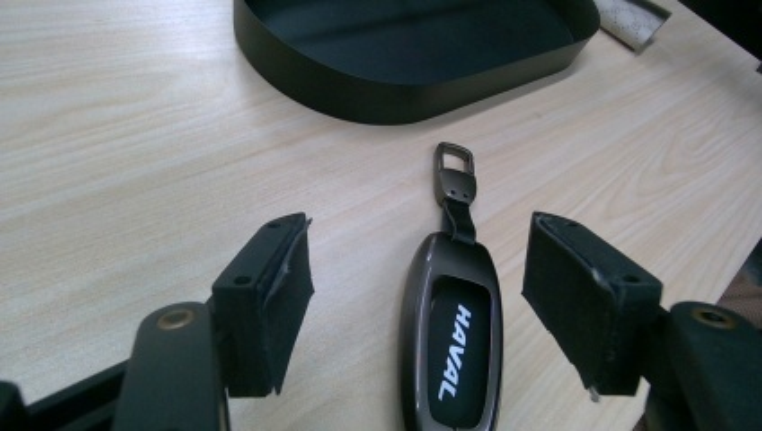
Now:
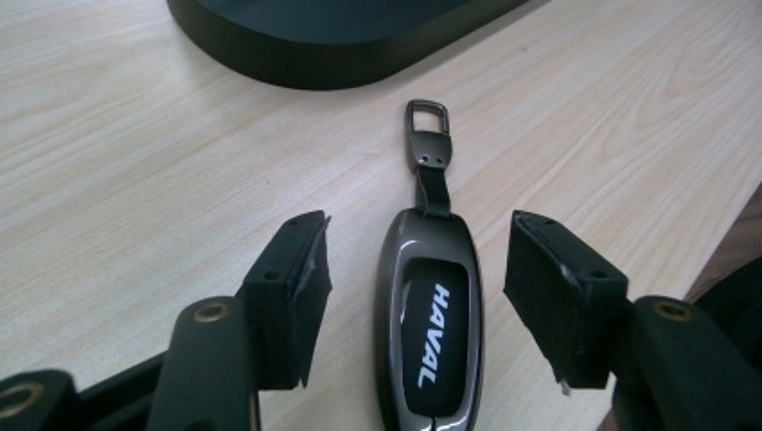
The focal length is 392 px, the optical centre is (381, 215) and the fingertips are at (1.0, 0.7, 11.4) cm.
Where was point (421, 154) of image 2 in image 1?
[450, 188]
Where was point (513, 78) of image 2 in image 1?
[529, 137]
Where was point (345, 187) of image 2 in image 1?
[378, 209]
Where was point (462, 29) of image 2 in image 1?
[488, 90]
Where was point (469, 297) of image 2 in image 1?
[491, 318]
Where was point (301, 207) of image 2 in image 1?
[336, 220]
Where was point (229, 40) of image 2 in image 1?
[289, 67]
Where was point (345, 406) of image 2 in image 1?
[362, 414]
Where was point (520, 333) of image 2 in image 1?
[537, 360]
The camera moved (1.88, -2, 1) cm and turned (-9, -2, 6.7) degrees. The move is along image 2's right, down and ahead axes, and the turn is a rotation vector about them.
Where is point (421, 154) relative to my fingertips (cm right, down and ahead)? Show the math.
Match in image 1: (450, 188)
Lens distortion: small
Corrected for the turn = (450, 188) rotated by (9, 2, -6.7) degrees = (459, 116)
Disparity in x = 459 − 421 = 38 px
Pixels from centre = 459 − 381 = 78 px
Depth = (focal length × move right − pixels from centre × move ahead) / disparity = (392 × 1.88 − 78 × 1) / 38 = (736.96 − 78) / 38 = 658.96 / 38 = 17.3 cm
Right of the camera = (x − centre x) × depth / focal length = (421 − 381) × 17.3 / 392 = 1.8 cm
Down from the camera = (y − centre y) × depth / focal length = (154 − 215) × 17.3 / 392 = -2.7 cm
Offset = (right, down, depth) − fingertips = (1.8, -2.7, 17.3) − (1.0, 0.7, 11.4) = (0.8, -3.4, 5.9) cm
Would closing now pinch that exact spot? no
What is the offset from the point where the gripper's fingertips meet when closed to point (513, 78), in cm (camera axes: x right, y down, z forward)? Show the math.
Match in image 1: (529, 137)
Lens distortion: small
Corrected for the turn = (529, 137) rotated by (9, 2, -6.7) degrees = (538, 50)
Disparity in y = 50 − 78 = -28 px
Pixels from centre = 50 − 215 = -165 px
Depth = (focal length × move down − pixels from centre × move ahead) / disparity = (392 × (-2) − (-165) × 1) / (-28) = (-784 − (-165)) / (-28) = -619 / (-28) = 22.1 cm
Right of the camera = (x − centre x) × depth / focal length = (513 − 381) × 22.1 / 392 = 7.4 cm
Down from the camera = (y − centre y) × depth / focal length = (78 − 215) × 22.1 / 392 = -7.7 cm
Offset = (right, down, depth) − fingertips = (7.4, -7.7, 22.1) − (1.0, 0.7, 11.4) = (6.4, -8.4, 10.7) cm
Would closing now pinch that exact spot? no
